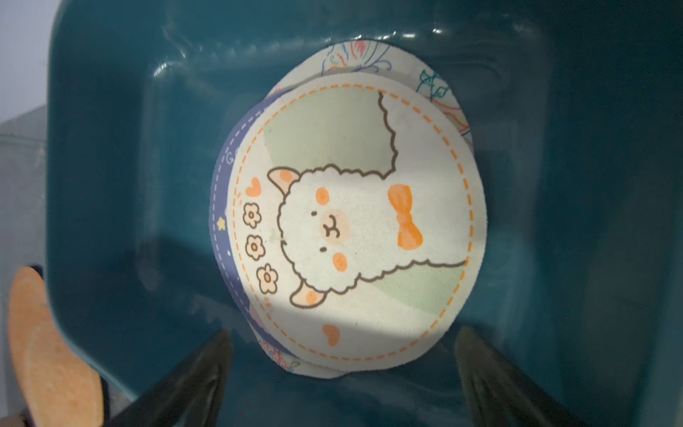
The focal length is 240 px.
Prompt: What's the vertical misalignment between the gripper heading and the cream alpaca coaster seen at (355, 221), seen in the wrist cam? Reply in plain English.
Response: The cream alpaca coaster is 1.7 centimeters up.

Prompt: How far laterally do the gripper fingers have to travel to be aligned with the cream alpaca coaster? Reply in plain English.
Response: It comes to 0.7 centimeters to the right.

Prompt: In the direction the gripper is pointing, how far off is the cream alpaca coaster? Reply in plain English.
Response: The cream alpaca coaster: 6.5 centimeters.

